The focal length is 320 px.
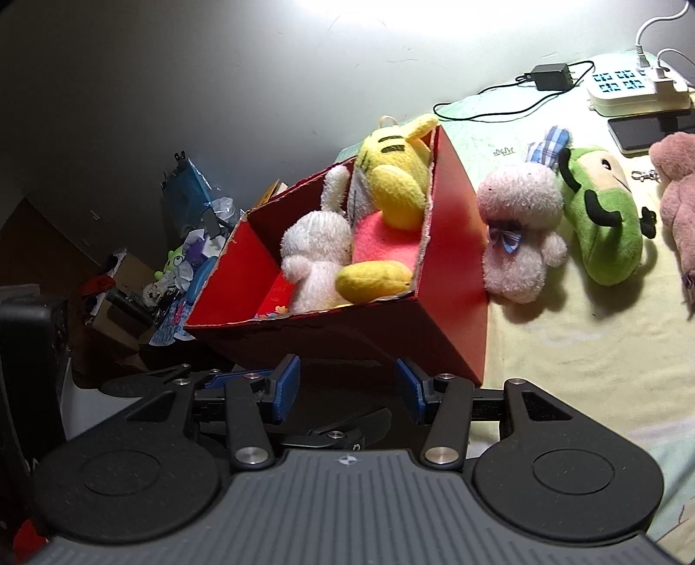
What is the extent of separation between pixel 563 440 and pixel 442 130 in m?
0.274

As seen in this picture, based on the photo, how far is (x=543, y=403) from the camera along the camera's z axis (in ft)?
0.236

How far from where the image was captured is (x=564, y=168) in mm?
209

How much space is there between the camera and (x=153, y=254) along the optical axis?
1.496m

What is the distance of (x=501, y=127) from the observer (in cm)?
42.2

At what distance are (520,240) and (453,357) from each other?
110 mm

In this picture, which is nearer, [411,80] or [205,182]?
[411,80]

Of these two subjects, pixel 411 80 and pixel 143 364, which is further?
pixel 143 364

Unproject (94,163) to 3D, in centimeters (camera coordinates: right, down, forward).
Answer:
(-110.8, -51.7, 100.9)

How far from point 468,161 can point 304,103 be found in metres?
0.442

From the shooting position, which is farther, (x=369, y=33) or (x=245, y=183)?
(x=245, y=183)

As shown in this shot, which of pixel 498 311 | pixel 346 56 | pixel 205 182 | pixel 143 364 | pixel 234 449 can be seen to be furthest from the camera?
pixel 143 364

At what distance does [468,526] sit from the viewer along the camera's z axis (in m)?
0.037

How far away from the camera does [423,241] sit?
18.1 cm

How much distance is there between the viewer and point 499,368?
0.764 ft

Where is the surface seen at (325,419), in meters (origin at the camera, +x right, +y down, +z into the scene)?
(-0.025, 0.137, 0.306)

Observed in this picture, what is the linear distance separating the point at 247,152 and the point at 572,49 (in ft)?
2.749

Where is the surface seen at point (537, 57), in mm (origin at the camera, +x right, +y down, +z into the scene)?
(353, -425, 422)

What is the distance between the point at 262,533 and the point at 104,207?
5.877 feet

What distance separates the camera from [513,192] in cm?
22.1

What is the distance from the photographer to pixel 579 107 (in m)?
0.335

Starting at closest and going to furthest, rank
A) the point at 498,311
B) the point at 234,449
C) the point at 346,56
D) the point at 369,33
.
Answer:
the point at 234,449 < the point at 498,311 < the point at 369,33 < the point at 346,56

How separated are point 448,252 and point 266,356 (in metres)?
0.201
